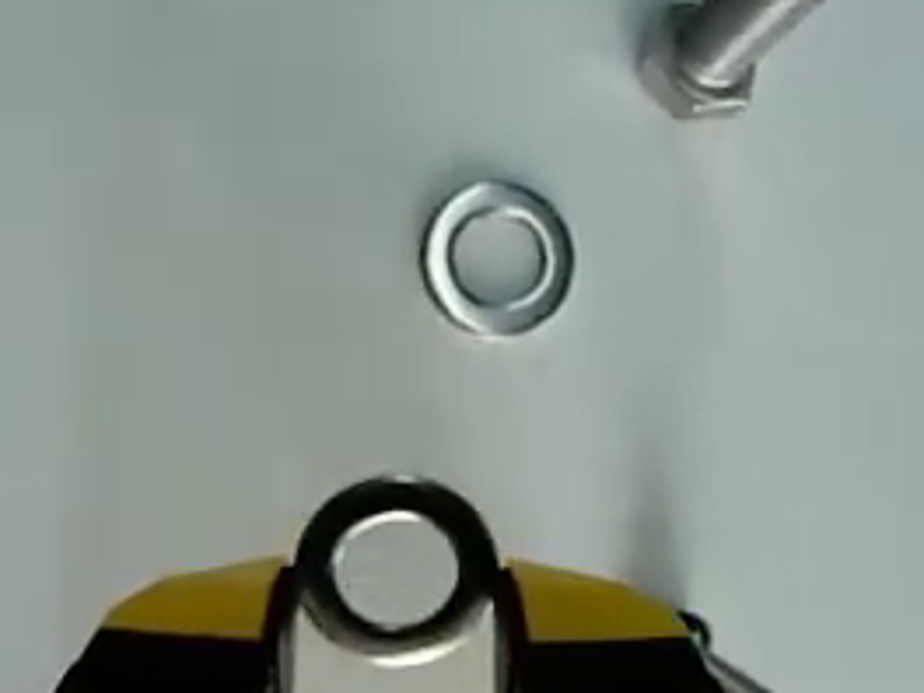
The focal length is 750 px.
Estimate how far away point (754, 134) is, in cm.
17.9
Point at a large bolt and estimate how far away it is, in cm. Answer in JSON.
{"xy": [705, 47], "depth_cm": 15.9}
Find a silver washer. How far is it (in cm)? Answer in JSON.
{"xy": [488, 197], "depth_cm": 17.3}
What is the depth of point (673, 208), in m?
0.174
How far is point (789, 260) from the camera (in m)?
0.172
